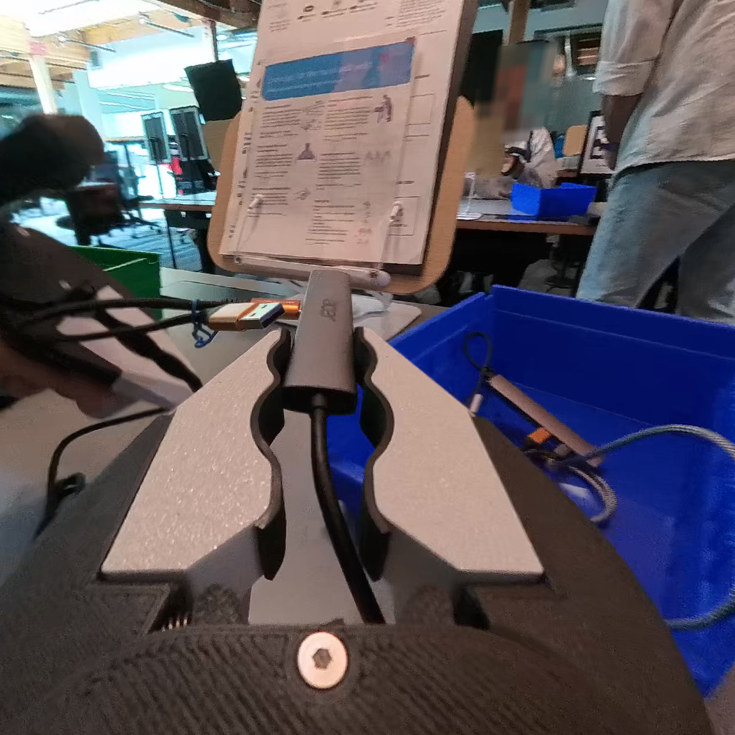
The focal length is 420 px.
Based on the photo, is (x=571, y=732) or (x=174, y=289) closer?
(x=571, y=732)

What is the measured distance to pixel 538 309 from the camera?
44.3cm

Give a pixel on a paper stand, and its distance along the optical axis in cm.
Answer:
(341, 115), 52.9 cm

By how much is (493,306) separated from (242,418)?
410 mm

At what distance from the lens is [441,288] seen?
7.771 feet

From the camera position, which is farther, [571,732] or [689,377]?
[689,377]

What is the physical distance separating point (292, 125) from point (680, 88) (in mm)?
1046

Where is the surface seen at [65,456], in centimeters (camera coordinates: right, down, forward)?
(-26.4, 7.7, 33.3)

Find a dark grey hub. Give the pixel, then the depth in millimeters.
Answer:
(323,329), 139 millimeters

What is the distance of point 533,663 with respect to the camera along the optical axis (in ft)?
0.171

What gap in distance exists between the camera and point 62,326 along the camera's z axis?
0.696 ft

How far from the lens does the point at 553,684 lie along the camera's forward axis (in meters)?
0.050

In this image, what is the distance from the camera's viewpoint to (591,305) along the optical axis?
419 millimetres

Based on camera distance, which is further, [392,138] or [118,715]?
[392,138]

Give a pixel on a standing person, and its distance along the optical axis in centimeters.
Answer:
(713, 88), 104.7 centimeters

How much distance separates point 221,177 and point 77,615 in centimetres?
63.4

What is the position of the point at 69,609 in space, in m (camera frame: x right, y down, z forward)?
(-0.042, 0.034, 0.053)

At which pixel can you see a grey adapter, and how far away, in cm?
(541, 421), 36.3 cm

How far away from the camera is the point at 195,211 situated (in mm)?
2301

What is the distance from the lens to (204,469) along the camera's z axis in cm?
7.6

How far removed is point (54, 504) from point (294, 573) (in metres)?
0.192
